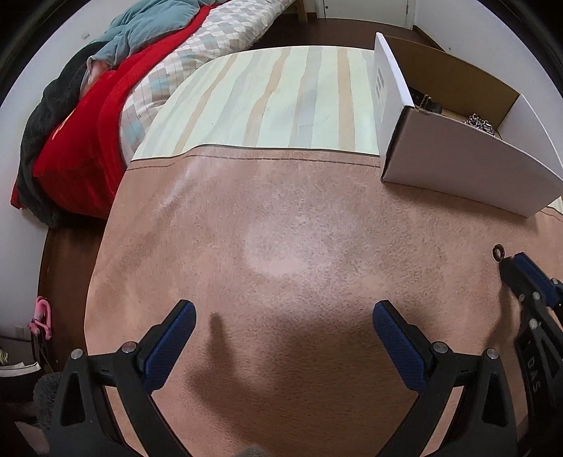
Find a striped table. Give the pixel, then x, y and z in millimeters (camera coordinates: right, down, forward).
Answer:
[275, 98], at (-8, -139, 182)

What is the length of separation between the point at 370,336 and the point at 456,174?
0.388ft

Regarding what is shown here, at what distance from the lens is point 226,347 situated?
0.402ft

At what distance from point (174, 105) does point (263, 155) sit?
0.560ft

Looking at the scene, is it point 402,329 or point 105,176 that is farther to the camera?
point 105,176

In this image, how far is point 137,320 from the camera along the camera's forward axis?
13.6cm

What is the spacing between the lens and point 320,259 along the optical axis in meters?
0.131

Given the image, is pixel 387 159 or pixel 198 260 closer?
pixel 387 159

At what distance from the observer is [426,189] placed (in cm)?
13.2

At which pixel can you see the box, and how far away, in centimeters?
(457, 169), 9.8 centimeters

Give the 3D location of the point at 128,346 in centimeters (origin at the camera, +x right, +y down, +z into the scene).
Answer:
(-6.2, 4.3, 6.2)

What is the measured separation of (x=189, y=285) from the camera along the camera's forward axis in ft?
0.454

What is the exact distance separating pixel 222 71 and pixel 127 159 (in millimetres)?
181

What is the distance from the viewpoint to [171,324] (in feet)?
0.272

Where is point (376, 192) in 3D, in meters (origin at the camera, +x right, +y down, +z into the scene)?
(0.065, -0.032, 0.137)

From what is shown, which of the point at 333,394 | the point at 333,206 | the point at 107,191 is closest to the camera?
the point at 333,394

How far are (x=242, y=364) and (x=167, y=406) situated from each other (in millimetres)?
83

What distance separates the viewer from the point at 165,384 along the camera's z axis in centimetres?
11.8

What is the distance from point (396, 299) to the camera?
0.116 m
